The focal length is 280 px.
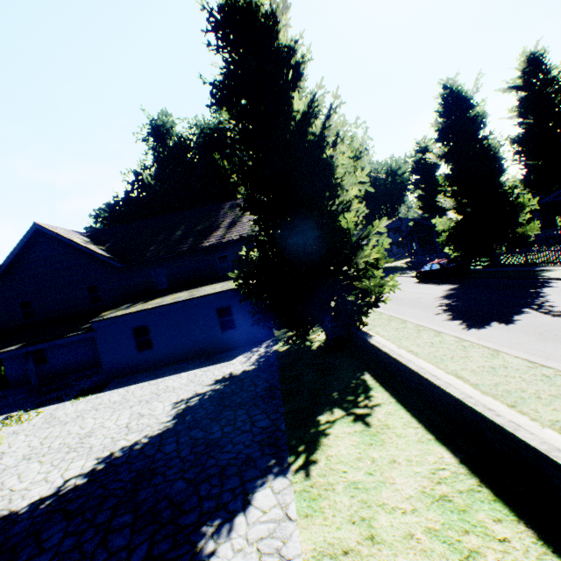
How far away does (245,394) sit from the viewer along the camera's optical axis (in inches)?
372

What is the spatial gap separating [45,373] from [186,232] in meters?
14.9

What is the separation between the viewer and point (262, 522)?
441 centimetres

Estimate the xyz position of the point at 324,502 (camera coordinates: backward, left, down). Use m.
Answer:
(-4.52, -0.71, 3.58)

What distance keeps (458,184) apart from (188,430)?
85.0 ft

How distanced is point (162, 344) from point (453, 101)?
2783cm

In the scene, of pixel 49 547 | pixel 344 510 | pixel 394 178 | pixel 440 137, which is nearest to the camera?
pixel 344 510

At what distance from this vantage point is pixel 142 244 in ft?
74.6

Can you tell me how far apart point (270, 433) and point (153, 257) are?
17871mm

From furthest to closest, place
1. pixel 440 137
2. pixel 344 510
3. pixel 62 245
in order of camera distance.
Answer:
1. pixel 440 137
2. pixel 62 245
3. pixel 344 510

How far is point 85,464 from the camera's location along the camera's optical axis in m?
7.43

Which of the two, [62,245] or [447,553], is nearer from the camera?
[447,553]

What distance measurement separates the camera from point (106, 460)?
736cm

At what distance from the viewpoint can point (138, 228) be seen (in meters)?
25.1

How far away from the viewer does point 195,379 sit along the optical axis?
12.3m

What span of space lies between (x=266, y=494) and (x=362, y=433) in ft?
7.67

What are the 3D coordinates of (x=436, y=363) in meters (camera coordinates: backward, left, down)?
(-8.27, -4.58, 2.44)

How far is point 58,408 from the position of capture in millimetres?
12906

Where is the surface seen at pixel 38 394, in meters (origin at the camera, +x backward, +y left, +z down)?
(-16.58, 14.32, 6.71)

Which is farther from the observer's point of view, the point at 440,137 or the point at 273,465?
the point at 440,137

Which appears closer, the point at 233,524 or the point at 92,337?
the point at 233,524

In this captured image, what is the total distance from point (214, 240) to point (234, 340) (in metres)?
8.57

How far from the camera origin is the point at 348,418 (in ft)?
22.0
